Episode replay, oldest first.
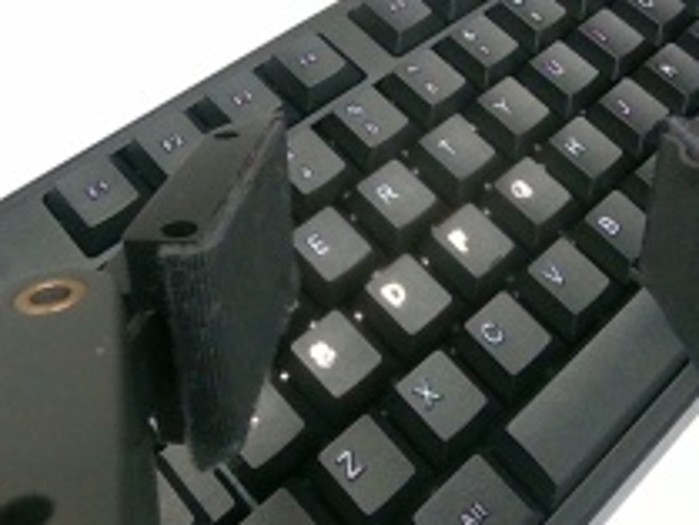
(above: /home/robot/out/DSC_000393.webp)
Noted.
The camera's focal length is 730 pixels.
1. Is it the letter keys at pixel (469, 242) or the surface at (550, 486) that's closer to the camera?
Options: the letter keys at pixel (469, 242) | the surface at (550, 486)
the surface at (550, 486)
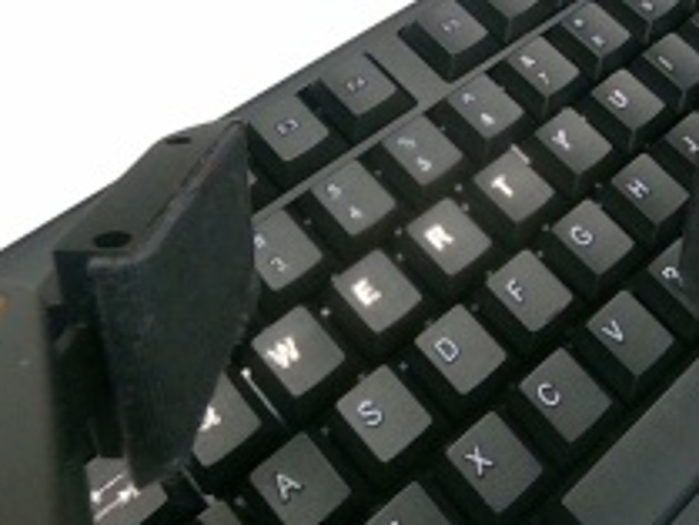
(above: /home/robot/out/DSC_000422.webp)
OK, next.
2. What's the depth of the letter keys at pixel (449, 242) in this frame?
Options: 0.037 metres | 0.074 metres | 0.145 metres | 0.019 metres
0.145 metres
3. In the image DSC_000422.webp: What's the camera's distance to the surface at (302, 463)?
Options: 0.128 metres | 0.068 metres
0.128 metres
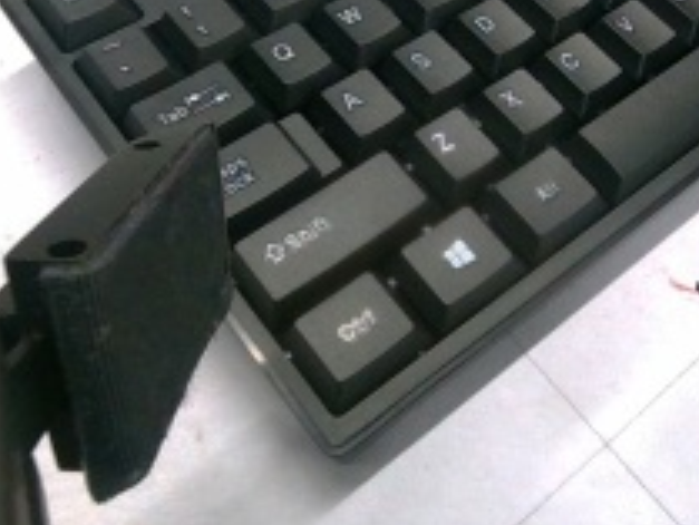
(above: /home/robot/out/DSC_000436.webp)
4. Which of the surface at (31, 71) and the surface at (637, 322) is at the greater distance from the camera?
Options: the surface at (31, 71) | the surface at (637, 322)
the surface at (31, 71)
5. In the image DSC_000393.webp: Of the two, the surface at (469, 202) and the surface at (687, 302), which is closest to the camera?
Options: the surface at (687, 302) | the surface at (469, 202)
the surface at (687, 302)
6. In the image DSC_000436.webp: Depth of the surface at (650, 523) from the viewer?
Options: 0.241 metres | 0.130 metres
0.130 metres
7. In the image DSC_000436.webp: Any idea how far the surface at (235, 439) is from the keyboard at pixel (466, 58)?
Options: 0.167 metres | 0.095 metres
0.095 metres
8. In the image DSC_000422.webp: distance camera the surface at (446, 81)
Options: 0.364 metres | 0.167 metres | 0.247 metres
0.167 metres
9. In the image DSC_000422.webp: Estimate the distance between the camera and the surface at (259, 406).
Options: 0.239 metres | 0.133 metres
0.133 metres
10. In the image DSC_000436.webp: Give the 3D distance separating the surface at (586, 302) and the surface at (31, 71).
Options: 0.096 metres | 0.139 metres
0.139 metres
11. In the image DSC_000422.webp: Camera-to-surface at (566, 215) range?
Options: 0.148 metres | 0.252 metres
0.148 metres
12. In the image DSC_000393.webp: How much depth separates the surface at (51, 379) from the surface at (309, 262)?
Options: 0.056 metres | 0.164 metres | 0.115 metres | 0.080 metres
0.080 metres
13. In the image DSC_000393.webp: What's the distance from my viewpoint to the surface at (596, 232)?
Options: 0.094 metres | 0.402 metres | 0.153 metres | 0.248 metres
0.153 metres
